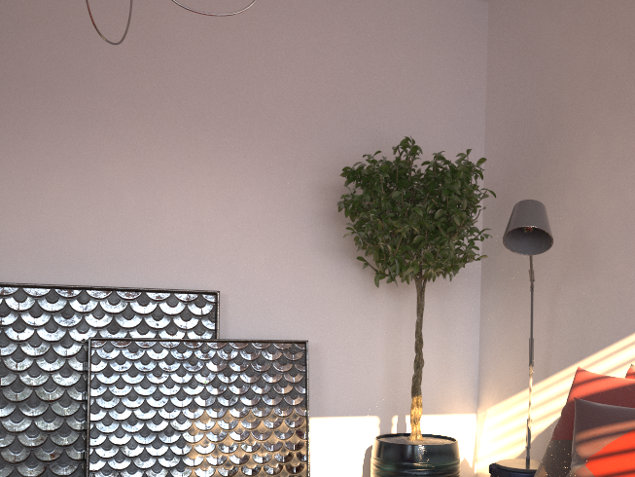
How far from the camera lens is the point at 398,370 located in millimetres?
4539

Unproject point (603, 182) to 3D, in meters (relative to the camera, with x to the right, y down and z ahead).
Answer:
(1.28, -0.25, 3.81)

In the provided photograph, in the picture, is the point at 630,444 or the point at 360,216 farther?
the point at 360,216

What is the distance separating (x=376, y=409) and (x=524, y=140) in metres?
1.60

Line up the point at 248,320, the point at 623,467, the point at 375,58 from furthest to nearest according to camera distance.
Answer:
the point at 375,58
the point at 248,320
the point at 623,467

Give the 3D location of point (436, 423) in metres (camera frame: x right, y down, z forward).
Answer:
(0.64, 1.01, 4.59)

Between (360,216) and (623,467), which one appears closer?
(623,467)

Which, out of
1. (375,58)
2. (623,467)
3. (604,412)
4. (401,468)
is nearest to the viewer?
(623,467)

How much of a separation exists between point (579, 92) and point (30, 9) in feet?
8.28

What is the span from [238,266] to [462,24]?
6.07ft

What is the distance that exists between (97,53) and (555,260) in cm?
236

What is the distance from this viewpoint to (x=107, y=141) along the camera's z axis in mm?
4123

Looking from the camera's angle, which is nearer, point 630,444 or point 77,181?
point 630,444

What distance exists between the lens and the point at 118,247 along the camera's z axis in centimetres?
410

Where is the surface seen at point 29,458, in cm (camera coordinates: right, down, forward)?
(-125, 96, 377)

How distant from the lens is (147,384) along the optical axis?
12.8ft

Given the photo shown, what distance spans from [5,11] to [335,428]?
2488 mm

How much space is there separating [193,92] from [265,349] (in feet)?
4.22

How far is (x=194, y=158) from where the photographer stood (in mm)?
4255

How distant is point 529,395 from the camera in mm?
3817

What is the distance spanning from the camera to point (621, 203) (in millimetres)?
3681

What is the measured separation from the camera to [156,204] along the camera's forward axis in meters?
4.17

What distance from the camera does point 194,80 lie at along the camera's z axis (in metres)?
4.29
